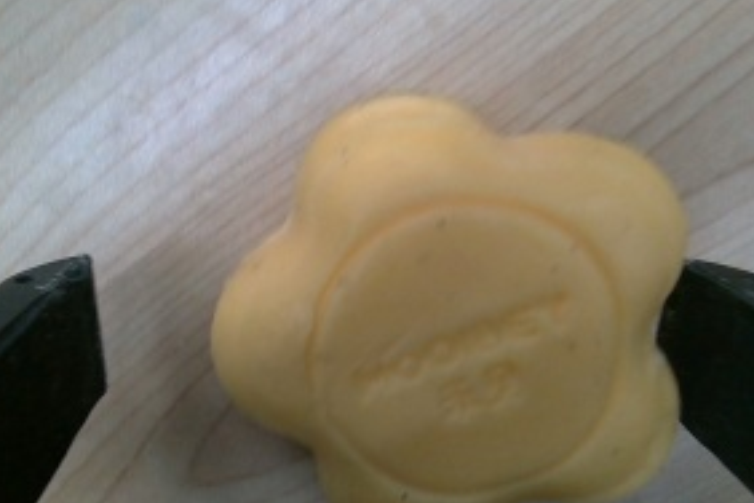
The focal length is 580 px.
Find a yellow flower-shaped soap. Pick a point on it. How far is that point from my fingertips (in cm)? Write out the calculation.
Where the fingertips would meet: at (367, 280), depth ≈ 11.2 cm
Yellow flower-shaped soap: at (434, 322), depth ≈ 6.4 cm
Forward = object depth - fingertip depth = 6.4 - 11.2 = -4.8 cm
Right of the fingertips ≈ 0.3 cm
Down from the fingertips ≈ 0.4 cm
Distance = √(forward² + right² + down²) = √((-4.8)² + 0.3² + 0.4²) = 4.8 cm
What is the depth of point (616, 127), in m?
0.094
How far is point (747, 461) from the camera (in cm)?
7.2
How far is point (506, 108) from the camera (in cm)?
9.4
